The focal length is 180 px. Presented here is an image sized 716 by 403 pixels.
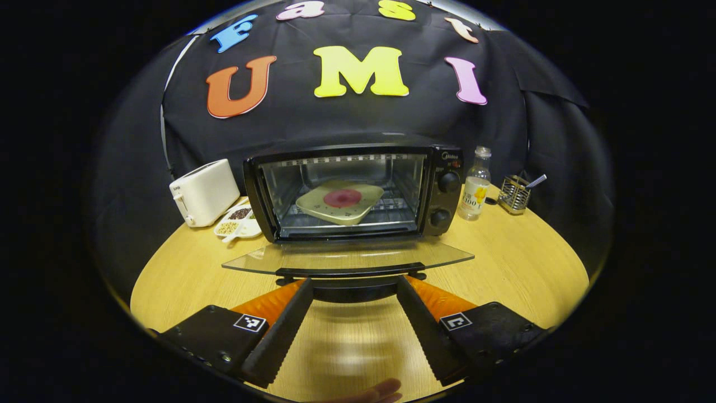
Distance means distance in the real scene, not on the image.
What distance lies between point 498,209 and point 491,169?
1.257 feet

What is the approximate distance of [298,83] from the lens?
0.443 m

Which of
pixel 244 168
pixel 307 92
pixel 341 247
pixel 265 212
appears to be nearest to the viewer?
pixel 244 168

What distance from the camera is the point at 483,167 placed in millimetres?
299

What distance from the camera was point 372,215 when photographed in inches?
12.83

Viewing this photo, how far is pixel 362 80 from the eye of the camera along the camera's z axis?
46.4 centimetres

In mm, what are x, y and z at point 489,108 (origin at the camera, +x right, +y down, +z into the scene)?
(574, -470, 493)

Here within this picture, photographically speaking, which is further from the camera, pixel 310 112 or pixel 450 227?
pixel 310 112

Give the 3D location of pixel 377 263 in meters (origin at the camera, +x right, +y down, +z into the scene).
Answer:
(0.034, 0.107, 0.271)

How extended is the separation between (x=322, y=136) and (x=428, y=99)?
413mm

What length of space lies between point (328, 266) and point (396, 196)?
210mm

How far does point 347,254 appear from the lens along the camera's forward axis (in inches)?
11.53

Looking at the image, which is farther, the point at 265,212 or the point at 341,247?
the point at 341,247

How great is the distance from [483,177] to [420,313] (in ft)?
1.139

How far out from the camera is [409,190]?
1.044 feet

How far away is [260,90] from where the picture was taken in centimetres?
42.5

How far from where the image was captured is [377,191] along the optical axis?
0.389m

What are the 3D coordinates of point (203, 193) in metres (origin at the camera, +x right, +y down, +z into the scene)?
(-0.383, -0.032, 0.328)

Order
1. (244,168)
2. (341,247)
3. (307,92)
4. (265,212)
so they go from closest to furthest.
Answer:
(244,168) → (265,212) → (341,247) → (307,92)

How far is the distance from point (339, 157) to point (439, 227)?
0.687 feet

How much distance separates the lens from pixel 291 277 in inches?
5.93

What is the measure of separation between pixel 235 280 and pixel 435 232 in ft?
1.206

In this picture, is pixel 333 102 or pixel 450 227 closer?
pixel 450 227
